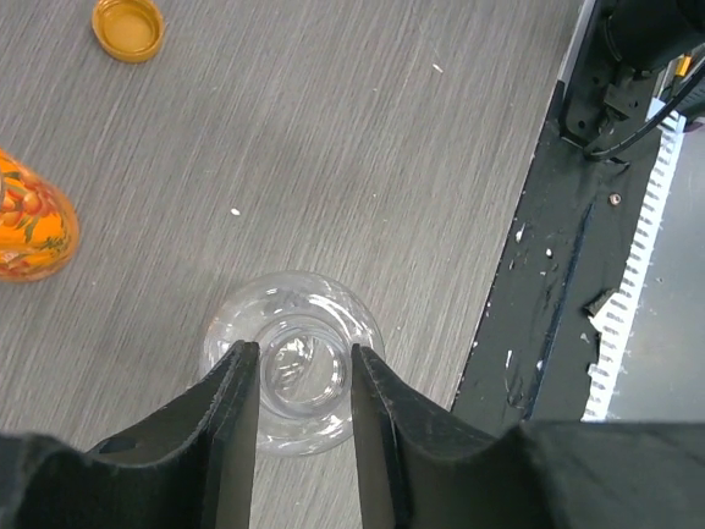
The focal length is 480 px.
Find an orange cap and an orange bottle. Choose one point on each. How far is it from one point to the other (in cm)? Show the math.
Orange cap: pixel (127, 27), depth ~ 29.5 cm
Orange bottle: pixel (9, 225), depth ~ 20.1 cm
Difference in the image plane ~ 13.7 cm
Depth difference = 29.5 - 20.1 = 9.4 cm
Straight-line distance = sqrt(difference in the image plane**2 + depth difference**2) = sqrt(13.7**2 + 9.4**2) = 16.6 cm
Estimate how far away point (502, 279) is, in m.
0.354
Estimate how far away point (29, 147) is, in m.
0.281
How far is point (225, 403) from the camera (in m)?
0.095
